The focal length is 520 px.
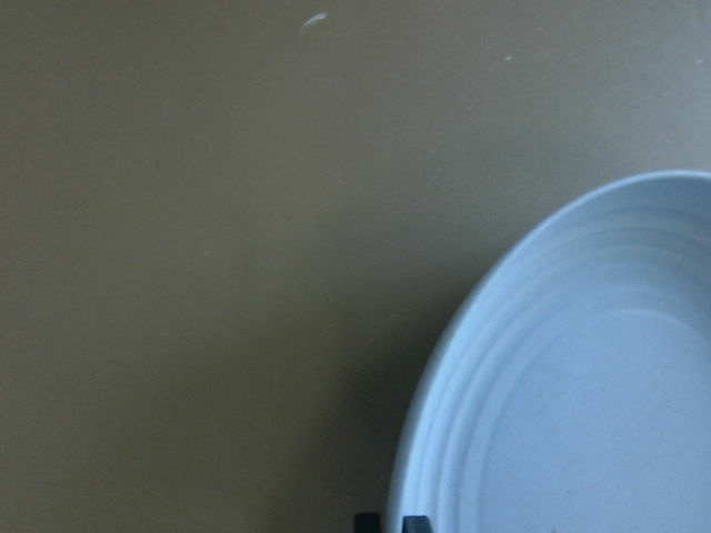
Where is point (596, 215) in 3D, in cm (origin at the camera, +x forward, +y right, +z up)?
(17.9, 8.3, 1.9)

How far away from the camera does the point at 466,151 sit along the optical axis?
0.188 m

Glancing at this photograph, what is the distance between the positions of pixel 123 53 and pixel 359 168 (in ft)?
0.268

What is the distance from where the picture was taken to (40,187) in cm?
15.2

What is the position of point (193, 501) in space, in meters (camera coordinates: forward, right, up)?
(0.158, -0.050, -0.071)

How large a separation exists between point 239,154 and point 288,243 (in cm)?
3.3

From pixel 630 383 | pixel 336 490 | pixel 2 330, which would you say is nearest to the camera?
pixel 2 330

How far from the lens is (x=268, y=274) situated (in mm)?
168

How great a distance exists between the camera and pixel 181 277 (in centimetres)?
16.1

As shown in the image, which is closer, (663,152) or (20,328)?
(20,328)

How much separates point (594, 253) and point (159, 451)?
16.0 cm

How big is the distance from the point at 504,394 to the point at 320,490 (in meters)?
0.071

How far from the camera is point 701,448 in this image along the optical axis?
203 mm

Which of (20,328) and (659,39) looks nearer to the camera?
(20,328)

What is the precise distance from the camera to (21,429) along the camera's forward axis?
147 millimetres

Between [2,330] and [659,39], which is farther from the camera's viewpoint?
[659,39]

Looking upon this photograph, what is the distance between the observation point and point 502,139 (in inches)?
7.55

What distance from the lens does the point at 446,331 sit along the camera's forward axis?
0.582ft

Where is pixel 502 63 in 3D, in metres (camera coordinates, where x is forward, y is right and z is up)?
(0.193, 0.055, 0.077)

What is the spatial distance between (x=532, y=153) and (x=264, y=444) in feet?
0.463

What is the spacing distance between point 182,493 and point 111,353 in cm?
4.8

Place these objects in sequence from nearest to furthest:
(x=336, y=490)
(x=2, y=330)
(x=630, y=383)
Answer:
(x=2, y=330)
(x=336, y=490)
(x=630, y=383)

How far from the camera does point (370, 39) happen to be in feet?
0.594
